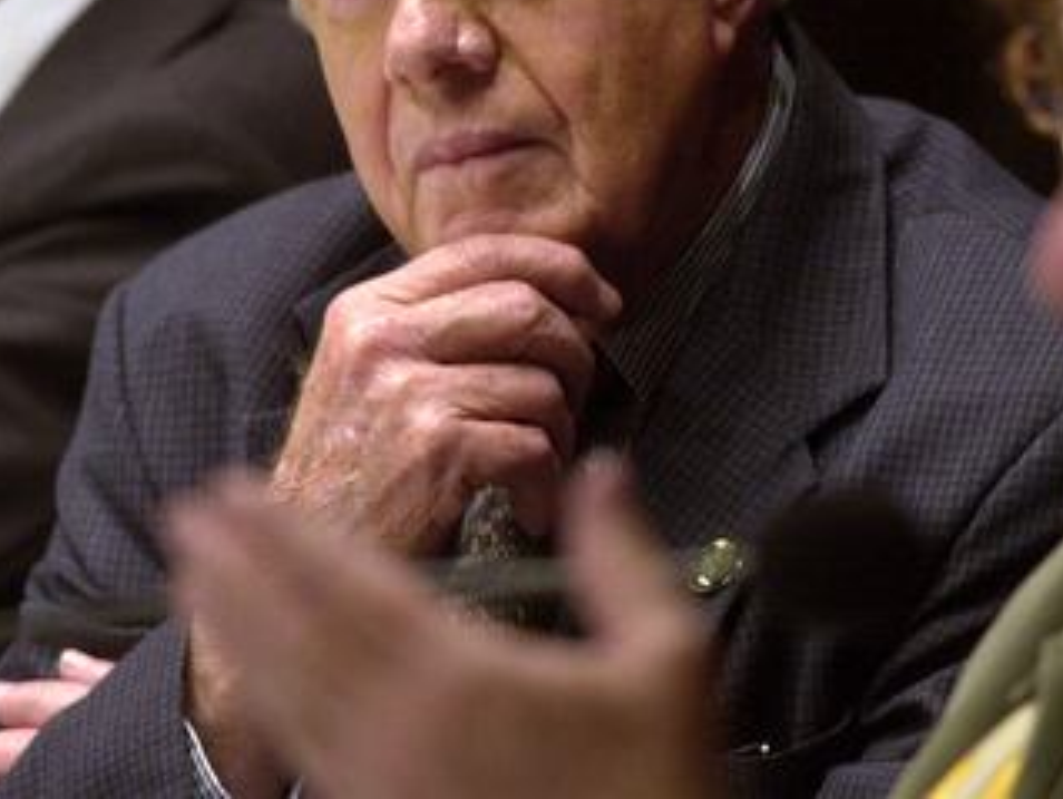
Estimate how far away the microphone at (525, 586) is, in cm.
287.1
